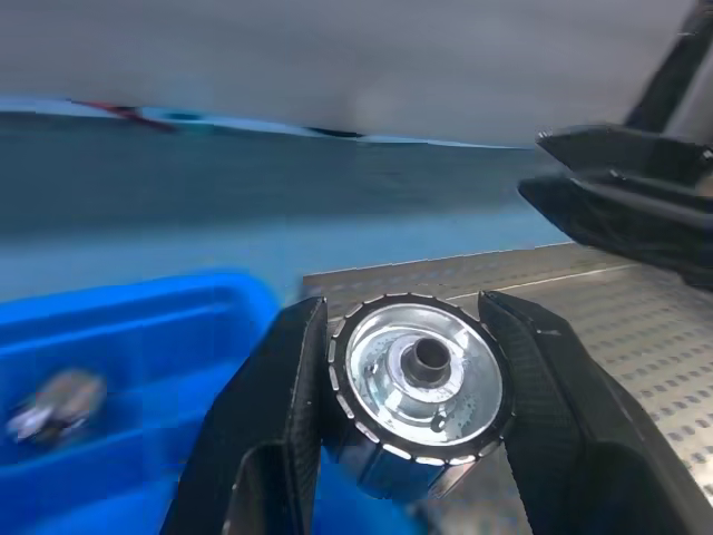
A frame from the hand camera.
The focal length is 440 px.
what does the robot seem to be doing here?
It seems to be moving a round metal part with its gripper near a blue bin.

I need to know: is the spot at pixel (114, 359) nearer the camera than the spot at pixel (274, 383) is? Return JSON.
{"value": false}

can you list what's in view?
A round metal part in black gripper jaws, a blue bin with a small shiny object in it, a perforated metal surface, and another pair of black jaws.

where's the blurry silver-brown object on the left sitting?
in the blue bin

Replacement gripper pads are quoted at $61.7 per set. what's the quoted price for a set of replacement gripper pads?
The pads are quoted at $61.7 per set.

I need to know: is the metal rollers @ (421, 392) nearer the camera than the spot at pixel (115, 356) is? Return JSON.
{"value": true}

